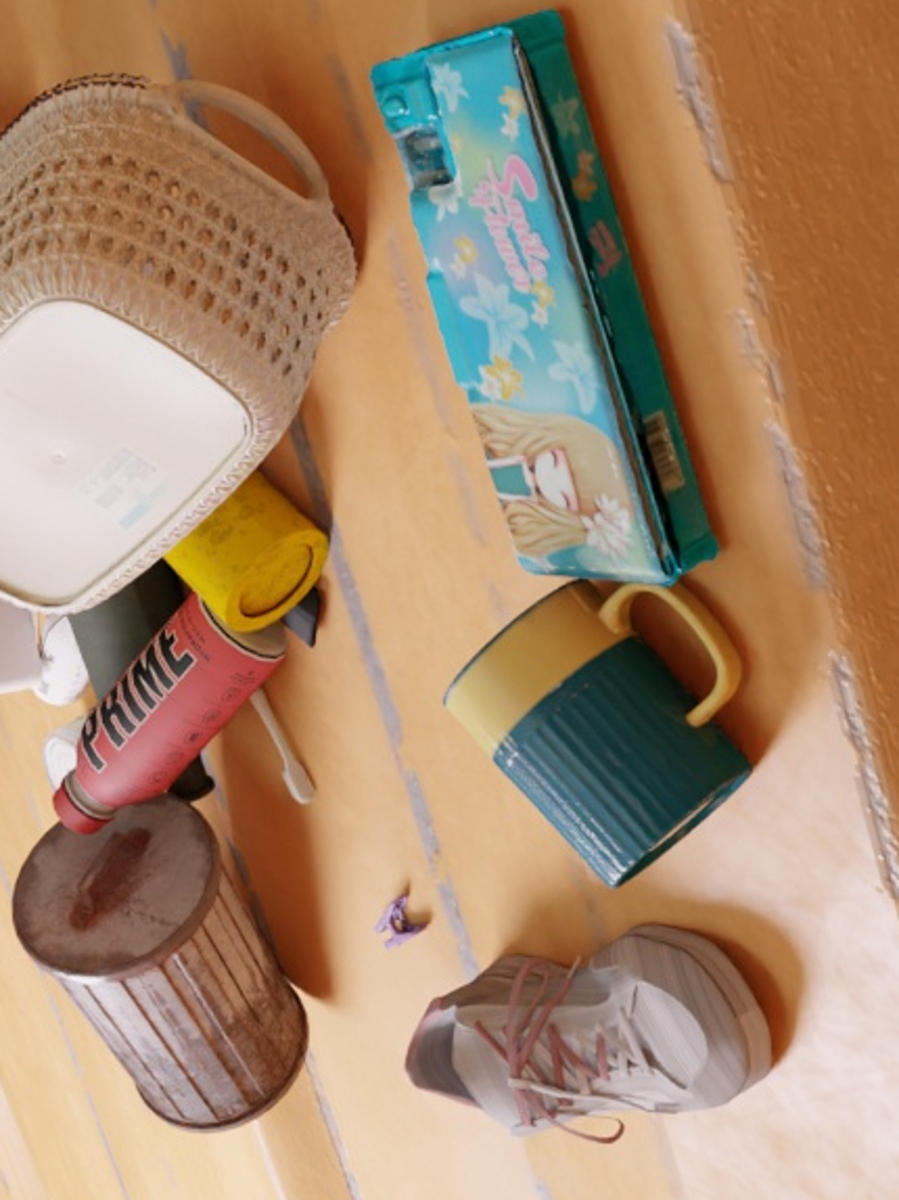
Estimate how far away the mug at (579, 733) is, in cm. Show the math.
Edges: (528, 606), (712, 811)
Actual size across the view ~ 11.6 cm
Apparent size = sqrt((712 - 528)**2 + (811 - 606)**2) = 275 px
Focal length ~ 1920 px
Distance = focal length * actual size / apparent size = 1920 * 11.6 / 275 = 81.0 cm
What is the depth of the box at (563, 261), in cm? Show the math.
Edges: (458, 36), (621, 580)
Actual size across the view ~ 22.7 cm
Apparent size = sqrt((621 - 458)**2 + (580 - 36)**2) = 568 px
Distance = focal length * actual size / apparent size = 1920 * 22.7 / 568 = 76.7 cm
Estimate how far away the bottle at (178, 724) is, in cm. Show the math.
Edges: (237, 632), (68, 829)
Actual size across the view ~ 14.8 cm
Apparent size = sqrt((237 - 68)**2 + (829 - 632)**2) = 260 px
Distance = focal length * actual size / apparent size = 1920 * 14.8 / 260 = 109.3 cm
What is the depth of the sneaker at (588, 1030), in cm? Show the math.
Edges: (405, 1067), (766, 1018)
Actual size across the view ~ 17.6 cm
Apparent size = sqrt((766 - 405)**2 + (1067 - 1018)**2) = 364 px
Distance = focal length * actual size / apparent size = 1920 * 17.6 / 364 = 92.8 cm
